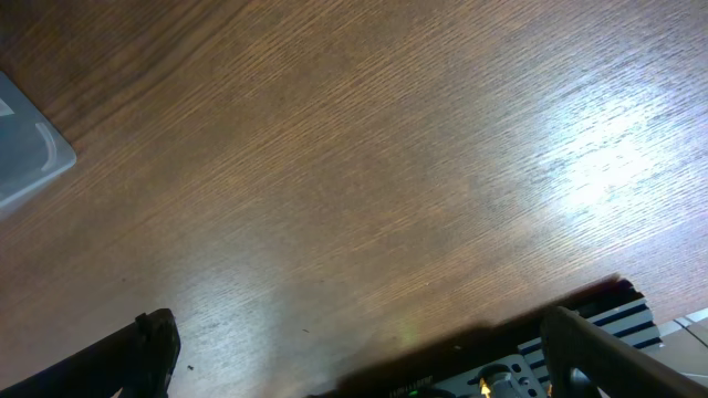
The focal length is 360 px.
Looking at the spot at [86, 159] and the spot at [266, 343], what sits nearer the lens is the spot at [86, 159].
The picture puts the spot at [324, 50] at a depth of 22.7cm.
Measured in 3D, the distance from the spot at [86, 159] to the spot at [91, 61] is 7.4cm.
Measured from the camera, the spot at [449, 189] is 26.2cm away.
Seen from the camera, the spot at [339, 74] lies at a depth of 23.3cm.
